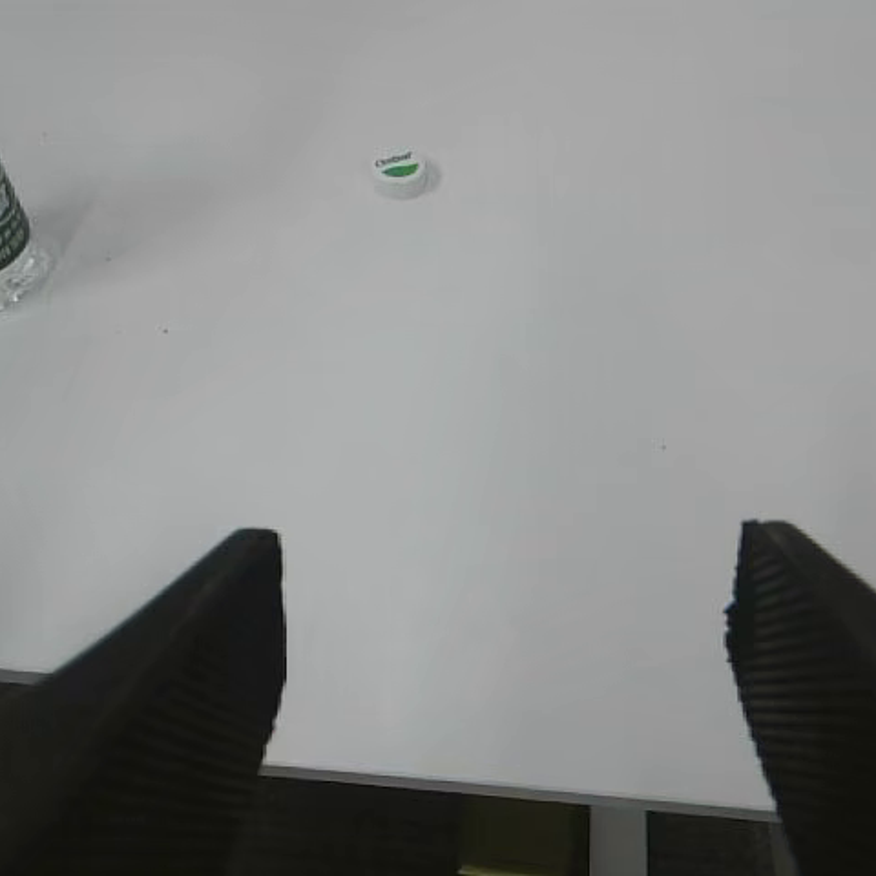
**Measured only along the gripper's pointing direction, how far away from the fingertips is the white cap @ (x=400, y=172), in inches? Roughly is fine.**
About 16 inches.

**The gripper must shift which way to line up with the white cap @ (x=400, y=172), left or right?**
Left.

